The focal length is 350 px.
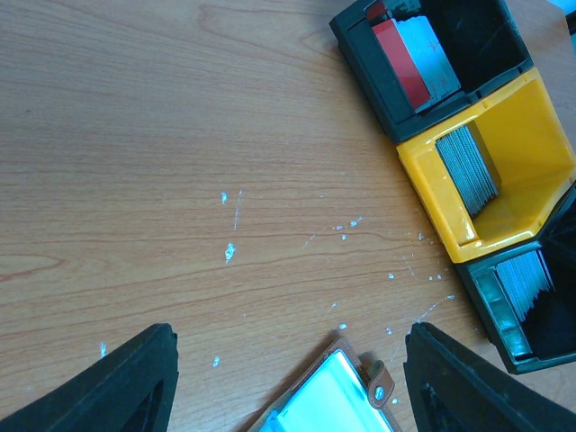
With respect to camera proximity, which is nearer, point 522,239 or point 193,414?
point 193,414

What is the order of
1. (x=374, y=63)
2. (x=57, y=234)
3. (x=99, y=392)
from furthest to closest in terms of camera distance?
(x=374, y=63) > (x=57, y=234) > (x=99, y=392)

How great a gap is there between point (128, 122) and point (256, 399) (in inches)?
7.87

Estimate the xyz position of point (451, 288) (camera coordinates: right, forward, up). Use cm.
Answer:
(16.5, 34.8, -7.1)

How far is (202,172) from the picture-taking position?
0.24 m

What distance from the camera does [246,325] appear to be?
23.9 cm

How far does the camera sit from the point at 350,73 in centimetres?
33.5

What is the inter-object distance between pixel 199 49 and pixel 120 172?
4.47 inches

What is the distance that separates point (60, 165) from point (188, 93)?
9.7 cm

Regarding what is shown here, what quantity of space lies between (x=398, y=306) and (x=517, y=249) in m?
0.12

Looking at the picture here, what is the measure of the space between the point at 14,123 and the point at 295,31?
22.9 centimetres

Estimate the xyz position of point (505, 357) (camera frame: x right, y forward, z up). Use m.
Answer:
(0.210, 0.332, -0.134)

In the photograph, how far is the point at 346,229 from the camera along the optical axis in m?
0.30

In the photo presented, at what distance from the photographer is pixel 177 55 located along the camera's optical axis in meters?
0.25

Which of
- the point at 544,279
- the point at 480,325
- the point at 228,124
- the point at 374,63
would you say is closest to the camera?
the point at 228,124

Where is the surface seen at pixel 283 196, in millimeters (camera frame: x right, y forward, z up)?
(-1, 273, 16)

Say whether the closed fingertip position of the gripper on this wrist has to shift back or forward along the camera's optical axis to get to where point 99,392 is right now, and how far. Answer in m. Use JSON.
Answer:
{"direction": "back", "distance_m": 0.034}

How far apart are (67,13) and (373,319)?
0.31 metres

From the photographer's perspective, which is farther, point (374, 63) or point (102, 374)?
point (374, 63)

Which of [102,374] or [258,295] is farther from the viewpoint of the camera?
[258,295]

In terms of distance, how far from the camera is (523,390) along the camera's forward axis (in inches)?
2.34

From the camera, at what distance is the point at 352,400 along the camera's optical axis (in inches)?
10.02

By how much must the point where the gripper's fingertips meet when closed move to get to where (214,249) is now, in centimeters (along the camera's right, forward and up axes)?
(-4.9, 14.3, 1.3)

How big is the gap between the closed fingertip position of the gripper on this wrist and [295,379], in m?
0.17

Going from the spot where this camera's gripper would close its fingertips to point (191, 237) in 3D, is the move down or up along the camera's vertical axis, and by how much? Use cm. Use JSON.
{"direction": "up", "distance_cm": 2.2}

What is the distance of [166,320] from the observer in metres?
0.21

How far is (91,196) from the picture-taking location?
0.21 metres
